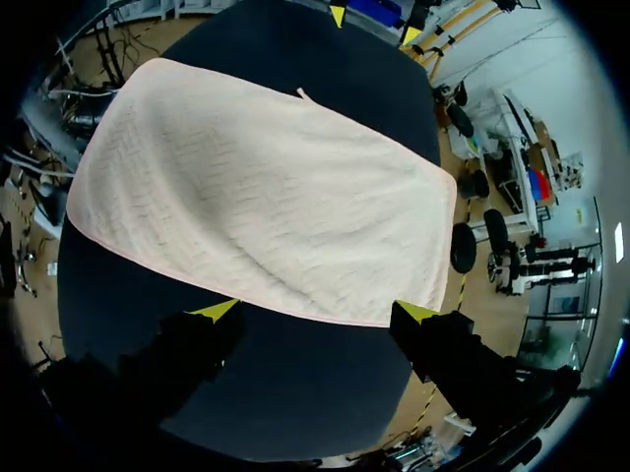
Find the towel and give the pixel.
261,188
